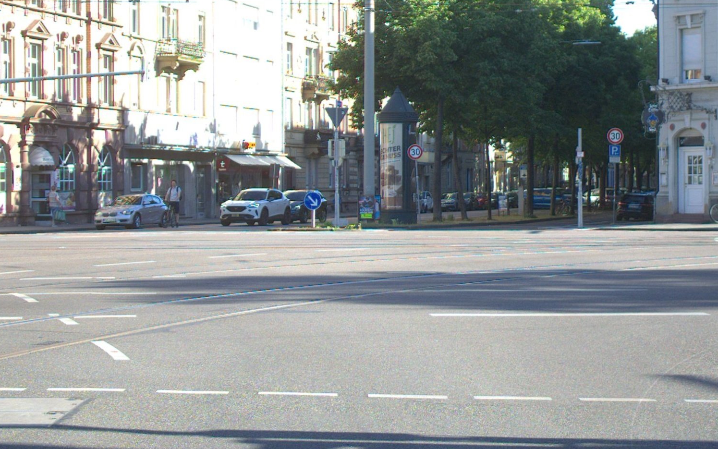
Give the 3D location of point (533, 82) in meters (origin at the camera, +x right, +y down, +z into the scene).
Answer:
(7.32, -5.94, 69.02)

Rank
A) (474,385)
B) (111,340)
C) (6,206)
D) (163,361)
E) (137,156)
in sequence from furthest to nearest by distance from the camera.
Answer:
(137,156), (6,206), (111,340), (163,361), (474,385)

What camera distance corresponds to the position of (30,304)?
59.0ft

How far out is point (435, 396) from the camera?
11086mm

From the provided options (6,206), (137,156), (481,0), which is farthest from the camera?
(137,156)

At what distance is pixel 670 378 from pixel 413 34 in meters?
55.1

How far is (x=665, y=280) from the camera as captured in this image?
22455 mm

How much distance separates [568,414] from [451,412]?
29.2 inches

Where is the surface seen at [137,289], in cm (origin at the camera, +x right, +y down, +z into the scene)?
(-271, 78, 2014)

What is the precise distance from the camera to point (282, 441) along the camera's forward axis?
29.9 ft

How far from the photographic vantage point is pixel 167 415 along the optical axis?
388 inches

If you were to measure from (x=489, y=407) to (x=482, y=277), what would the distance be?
40.0ft

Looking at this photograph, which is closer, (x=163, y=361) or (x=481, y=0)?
(x=163, y=361)

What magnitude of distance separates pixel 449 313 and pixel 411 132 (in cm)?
4794

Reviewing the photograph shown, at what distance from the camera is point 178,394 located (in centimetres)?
1086

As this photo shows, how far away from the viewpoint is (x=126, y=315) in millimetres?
16714

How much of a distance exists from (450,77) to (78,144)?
1660 cm

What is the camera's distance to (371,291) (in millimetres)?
19767

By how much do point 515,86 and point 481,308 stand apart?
170 ft

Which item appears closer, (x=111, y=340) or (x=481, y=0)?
(x=111, y=340)

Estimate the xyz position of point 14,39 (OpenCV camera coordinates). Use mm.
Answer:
(-13804, -7378, 65862)

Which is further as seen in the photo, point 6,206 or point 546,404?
point 6,206

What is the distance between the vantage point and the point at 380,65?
202ft
